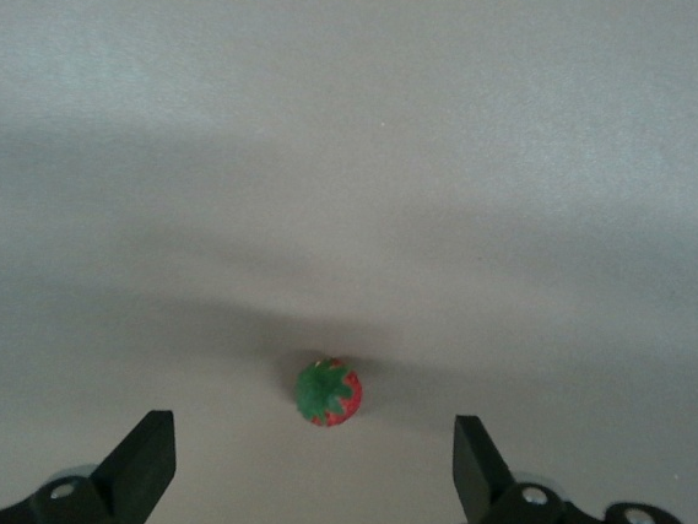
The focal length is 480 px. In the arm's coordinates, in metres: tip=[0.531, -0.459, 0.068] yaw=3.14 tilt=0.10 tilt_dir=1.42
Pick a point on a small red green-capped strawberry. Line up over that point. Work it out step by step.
Small red green-capped strawberry: pixel (329, 390)
Where the gripper would land: (323, 377)
Gap right in the image: about 0.002 m
Gap up in the image: about -0.005 m
Image right, in the arm's axes = (cos(yaw), sin(yaw)) = (cos(3.14), sin(3.14)) = (-1.000, 0.002)
Image up, in the arm's axes = (-sin(yaw), cos(yaw)) = (-0.002, -1.000)
Move = gap right * image right + gap up * image up = 0.002 * (-1.000, 0.002) + (-0.005) * (-0.002, -1.000) = (-0.002, 0.005) m
Target = tip + move = (0.531, -0.459) + (-0.002, 0.005) = (0.529, -0.454) m
Distance to move = sqrt((-0.002)^2 + 0.005^2) = 0.005 m
Lined up to begin with (within 0.02 m)? 0.005 < 0.02, so yes
